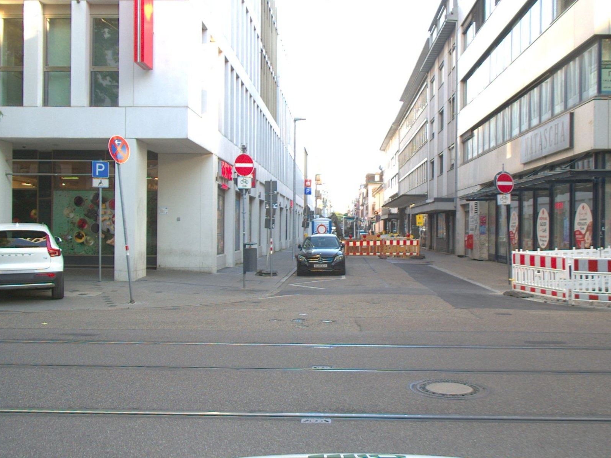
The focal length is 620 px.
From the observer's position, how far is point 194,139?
17806mm

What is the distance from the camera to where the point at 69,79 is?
18033mm

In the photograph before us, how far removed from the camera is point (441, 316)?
1129 centimetres

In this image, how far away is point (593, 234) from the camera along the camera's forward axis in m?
18.0

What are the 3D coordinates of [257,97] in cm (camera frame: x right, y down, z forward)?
(-243, -643, 3160)

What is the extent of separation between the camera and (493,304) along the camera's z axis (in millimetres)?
13421

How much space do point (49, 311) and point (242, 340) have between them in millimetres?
5772

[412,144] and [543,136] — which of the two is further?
[412,144]

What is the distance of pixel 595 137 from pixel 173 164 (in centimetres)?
1306

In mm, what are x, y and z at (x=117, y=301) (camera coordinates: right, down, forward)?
(-4171, 1531, 13854)

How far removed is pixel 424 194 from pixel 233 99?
27.5 m

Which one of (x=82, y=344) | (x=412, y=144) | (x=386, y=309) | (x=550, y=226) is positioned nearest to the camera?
(x=82, y=344)

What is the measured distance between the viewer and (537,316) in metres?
11.2

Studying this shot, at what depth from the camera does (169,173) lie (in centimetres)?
2075

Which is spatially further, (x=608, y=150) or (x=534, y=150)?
(x=534, y=150)

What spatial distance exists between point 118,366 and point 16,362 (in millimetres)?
1288

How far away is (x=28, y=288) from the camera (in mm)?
13335

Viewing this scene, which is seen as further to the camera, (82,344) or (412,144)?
(412,144)

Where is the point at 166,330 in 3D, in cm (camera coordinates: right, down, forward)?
(-217, 151, 971)

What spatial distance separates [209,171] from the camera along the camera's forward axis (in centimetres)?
2070

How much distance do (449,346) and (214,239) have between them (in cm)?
1372

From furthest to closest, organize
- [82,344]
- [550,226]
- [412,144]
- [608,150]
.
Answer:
[412,144]
[550,226]
[608,150]
[82,344]

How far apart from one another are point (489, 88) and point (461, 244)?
32.9 ft
